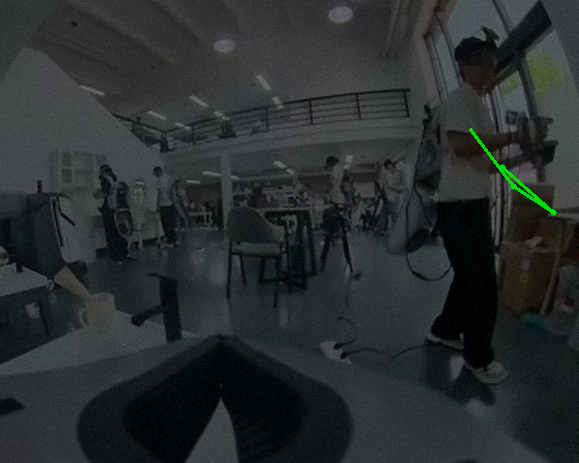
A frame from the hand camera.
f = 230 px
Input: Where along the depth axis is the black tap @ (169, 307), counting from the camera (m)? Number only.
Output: 0.41
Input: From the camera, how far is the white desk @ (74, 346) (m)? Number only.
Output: 0.38
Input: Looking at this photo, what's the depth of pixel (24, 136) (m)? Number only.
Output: 1.58
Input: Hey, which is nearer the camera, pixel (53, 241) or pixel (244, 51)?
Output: pixel (53, 241)
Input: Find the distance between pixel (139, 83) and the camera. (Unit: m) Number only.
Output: 6.21
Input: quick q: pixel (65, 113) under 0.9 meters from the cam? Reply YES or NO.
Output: NO
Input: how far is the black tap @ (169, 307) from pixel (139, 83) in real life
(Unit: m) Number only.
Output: 9.65
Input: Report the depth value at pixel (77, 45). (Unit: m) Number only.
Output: 3.25
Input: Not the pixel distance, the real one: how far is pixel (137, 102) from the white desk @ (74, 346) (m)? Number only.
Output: 9.51
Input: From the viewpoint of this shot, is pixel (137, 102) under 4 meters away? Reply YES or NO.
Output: NO
